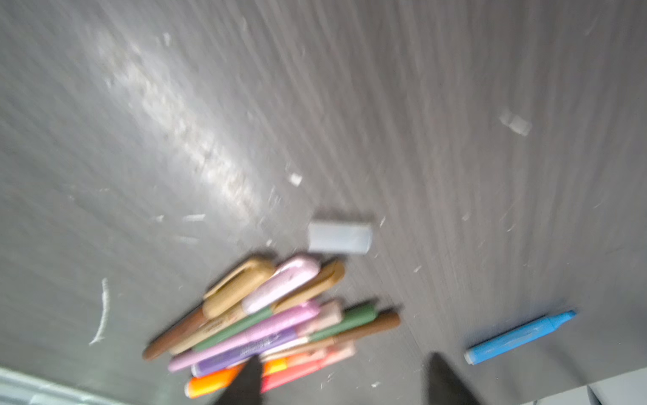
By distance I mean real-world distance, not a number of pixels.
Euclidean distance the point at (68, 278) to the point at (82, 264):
1.5 centimeters
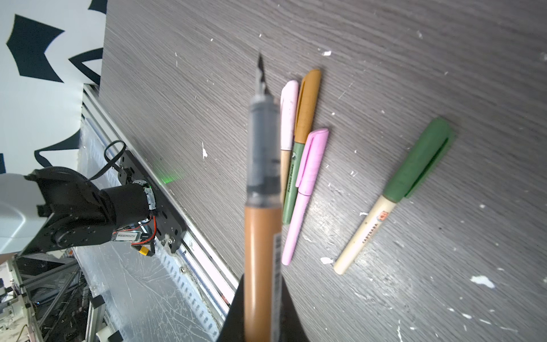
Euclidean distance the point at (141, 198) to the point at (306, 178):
27.4 centimeters
